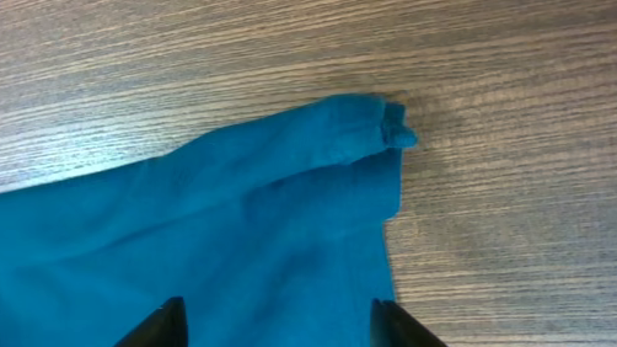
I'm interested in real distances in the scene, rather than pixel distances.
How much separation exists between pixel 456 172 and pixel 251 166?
88mm

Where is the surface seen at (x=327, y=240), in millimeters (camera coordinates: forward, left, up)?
(173, -8, -29)

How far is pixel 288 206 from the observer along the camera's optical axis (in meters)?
0.175

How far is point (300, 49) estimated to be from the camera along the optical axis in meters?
0.179

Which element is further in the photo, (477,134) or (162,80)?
(162,80)

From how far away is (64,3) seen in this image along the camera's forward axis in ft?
0.653

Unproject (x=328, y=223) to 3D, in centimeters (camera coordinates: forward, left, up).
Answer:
(17.2, -0.8, -2.1)

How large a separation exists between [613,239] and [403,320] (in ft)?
0.425

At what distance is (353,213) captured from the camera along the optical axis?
171mm

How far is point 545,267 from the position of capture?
0.543 feet

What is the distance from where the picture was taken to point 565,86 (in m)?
0.162

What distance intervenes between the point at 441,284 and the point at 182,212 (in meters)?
0.120

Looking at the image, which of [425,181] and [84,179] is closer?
[425,181]

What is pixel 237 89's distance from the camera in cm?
18.5

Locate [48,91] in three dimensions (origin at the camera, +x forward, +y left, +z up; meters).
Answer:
(0.203, 0.138, 0.043)

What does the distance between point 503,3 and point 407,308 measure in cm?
13.3

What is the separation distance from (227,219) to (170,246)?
0.033 m

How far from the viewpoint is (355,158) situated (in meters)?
0.167

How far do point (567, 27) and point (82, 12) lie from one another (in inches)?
8.76

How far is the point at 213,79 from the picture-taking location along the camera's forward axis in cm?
18.7

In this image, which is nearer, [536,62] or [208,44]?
[536,62]
